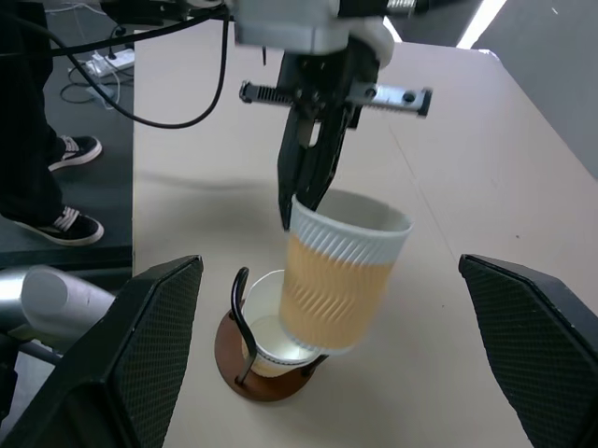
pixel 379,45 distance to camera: 193 mm
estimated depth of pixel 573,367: 63 mm
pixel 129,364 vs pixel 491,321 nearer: pixel 129,364
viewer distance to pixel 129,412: 61 mm
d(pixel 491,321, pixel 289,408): 297 mm
